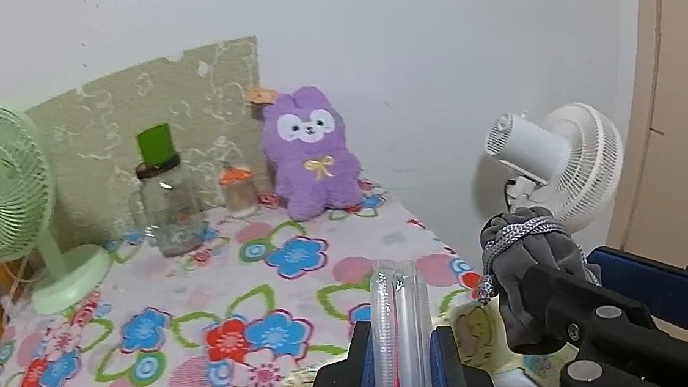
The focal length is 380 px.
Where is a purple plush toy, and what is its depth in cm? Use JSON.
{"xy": [305, 147], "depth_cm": 53.6}
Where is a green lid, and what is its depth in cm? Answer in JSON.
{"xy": [156, 142], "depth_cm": 41.5}
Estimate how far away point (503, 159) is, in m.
0.690
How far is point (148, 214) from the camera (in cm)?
44.4
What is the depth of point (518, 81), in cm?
79.4
